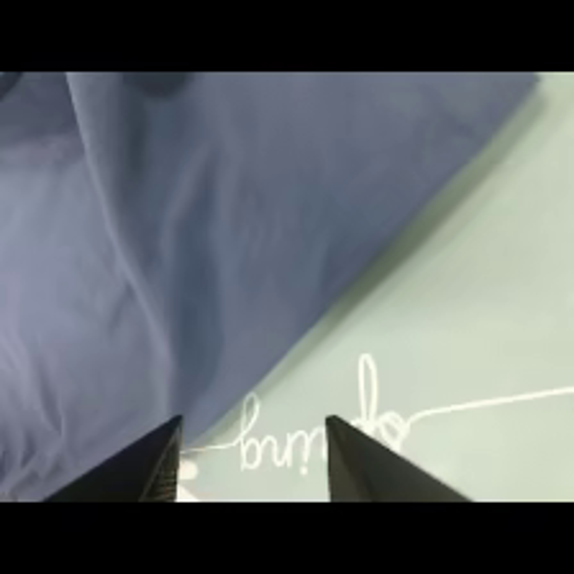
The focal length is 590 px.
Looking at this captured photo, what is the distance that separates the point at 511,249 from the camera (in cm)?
18.9

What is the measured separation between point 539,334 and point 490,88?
0.259 ft

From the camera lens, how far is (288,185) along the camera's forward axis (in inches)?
9.20

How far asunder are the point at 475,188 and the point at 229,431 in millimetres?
170

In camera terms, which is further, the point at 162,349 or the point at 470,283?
the point at 162,349

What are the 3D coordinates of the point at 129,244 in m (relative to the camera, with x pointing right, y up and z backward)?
(-0.061, 0.038, -0.300)

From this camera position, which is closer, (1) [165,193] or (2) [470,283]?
(2) [470,283]

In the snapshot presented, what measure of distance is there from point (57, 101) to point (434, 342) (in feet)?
0.74

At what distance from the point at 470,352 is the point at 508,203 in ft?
0.18

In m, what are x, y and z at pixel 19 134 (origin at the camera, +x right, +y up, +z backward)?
(-0.129, 0.104, -0.331)

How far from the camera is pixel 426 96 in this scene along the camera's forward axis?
7.50 inches

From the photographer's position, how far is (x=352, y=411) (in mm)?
248

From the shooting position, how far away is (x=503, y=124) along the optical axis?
178 millimetres

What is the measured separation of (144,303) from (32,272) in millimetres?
103

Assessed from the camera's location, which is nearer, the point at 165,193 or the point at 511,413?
the point at 511,413

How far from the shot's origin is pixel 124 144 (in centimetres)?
28.2

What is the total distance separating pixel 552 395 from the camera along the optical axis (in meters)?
0.20

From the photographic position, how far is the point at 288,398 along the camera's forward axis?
268mm

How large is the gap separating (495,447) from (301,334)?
8.7 centimetres

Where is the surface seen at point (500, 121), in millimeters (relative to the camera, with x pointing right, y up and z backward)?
(76, 60, -178)

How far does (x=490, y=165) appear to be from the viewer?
18.5 centimetres
